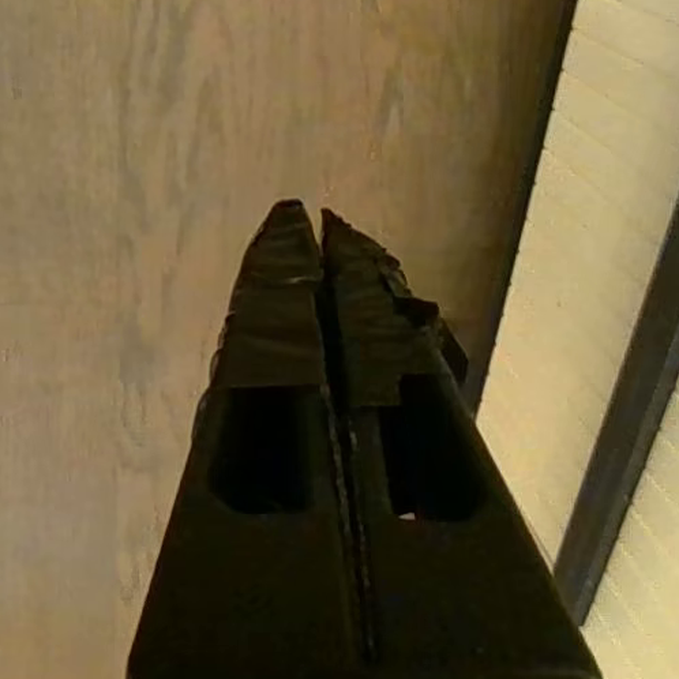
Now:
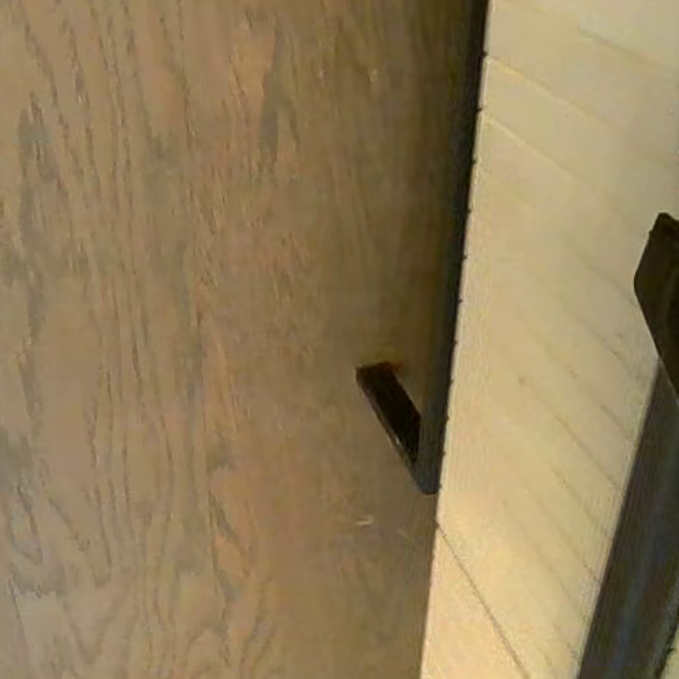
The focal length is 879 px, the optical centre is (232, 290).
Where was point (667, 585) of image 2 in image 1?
[646, 415]
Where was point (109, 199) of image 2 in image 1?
[255, 153]
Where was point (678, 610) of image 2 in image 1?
[651, 436]
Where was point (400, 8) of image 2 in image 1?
[494, 37]
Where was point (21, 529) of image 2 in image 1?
[134, 413]
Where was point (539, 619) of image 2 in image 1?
[550, 484]
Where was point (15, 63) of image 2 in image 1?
[208, 40]
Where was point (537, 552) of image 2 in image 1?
[555, 432]
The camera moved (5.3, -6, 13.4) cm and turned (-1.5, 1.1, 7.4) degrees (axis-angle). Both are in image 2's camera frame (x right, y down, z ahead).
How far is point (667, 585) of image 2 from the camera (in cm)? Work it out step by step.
In image 1: (646, 415)
Lens distortion: small
With the camera's turn undone = (646, 415) rotated by (1.5, -1.1, -7.4) degrees = (636, 338)
Parallax in y = 338 - 585 = -247 px
Pixels from centre = 338 - 290 = 48 px
Depth = (focal length * move down - pixels from centre * move ahead) / parallax = (879 * (-6) - 48 * 13.4) / (-247) = (-5274 - 643.2) / (-247) = -5917.2 / (-247) = 24.0 cm
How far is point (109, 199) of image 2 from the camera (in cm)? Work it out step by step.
In image 1: (255, 153)
Lens distortion: small
With the camera's turn undone = (255, 153) rotated by (1.5, -1.1, -7.4) degrees = (219, 129)
Parallax in x = 219 - 109 = 110 px
Pixels from centre = 219 - 232 = -13 px
Depth = (focal length * move right - pixels from centre * move ahead) / parallax = (879 * 5.3 - (-13) * 13.4) / 110 = (4658.7 - (-174.2)) / 110 = 4832.9 / 110 = 43.9 cm
